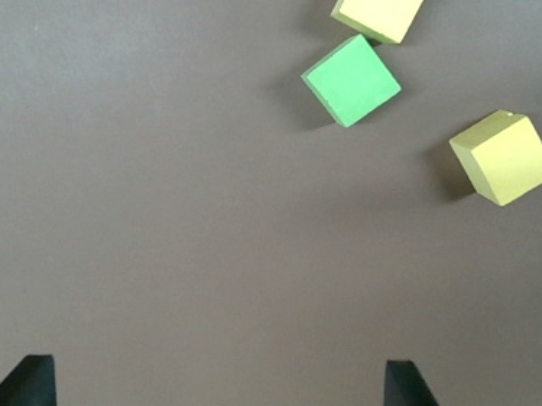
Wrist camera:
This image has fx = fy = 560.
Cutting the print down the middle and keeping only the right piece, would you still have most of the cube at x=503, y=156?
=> Yes
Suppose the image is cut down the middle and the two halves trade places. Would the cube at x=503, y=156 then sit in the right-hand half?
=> No
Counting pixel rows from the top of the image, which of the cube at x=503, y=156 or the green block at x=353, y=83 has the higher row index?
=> The cube
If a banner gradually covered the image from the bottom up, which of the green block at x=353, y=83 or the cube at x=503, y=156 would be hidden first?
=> The cube
